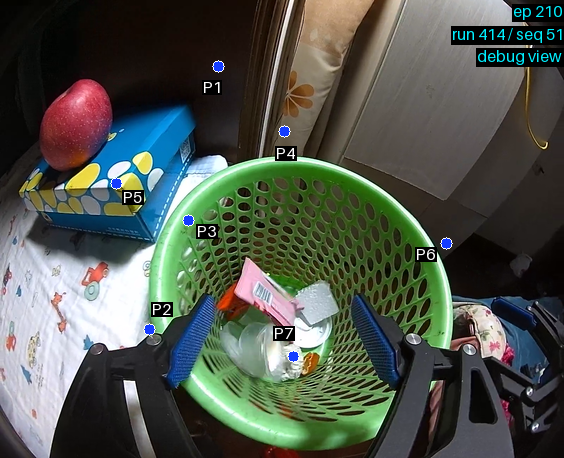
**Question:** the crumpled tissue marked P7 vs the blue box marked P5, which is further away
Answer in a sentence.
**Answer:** The crumpled tissue, it's more distant.

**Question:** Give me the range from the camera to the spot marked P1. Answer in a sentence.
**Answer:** I'd estimate 17.7cm.

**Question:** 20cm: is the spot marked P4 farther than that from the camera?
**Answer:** Yes

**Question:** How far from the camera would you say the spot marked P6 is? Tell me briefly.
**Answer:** Estimated at 70.7cm.

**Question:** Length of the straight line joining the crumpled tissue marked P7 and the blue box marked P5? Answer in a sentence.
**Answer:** My estimate is 30.3cm.

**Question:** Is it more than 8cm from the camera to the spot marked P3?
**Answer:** Yes

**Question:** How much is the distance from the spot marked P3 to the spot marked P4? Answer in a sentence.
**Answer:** They're about 48.8cm apart.

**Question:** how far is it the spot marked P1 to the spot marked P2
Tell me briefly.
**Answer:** approx 27.2cm

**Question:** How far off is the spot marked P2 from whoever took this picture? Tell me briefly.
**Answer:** Somewhere near 14.5cm.

